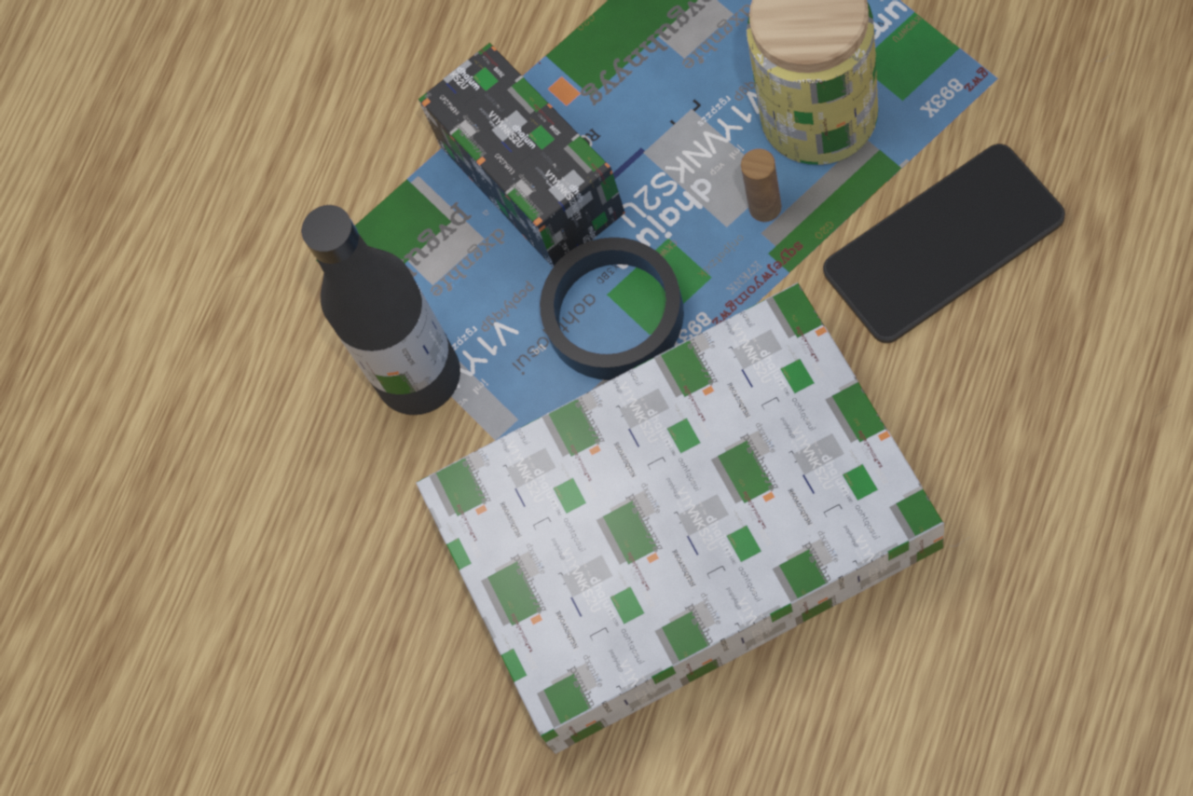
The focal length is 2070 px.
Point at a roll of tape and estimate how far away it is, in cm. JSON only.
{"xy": [594, 260], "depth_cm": 141.0}
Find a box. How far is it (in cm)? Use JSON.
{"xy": [679, 516], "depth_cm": 129.2}
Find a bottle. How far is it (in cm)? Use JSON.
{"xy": [381, 316], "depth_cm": 126.6}
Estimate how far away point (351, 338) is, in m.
1.282
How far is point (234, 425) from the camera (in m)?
1.421
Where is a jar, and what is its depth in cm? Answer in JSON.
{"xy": [815, 75], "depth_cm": 131.2}
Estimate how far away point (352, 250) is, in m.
1.209
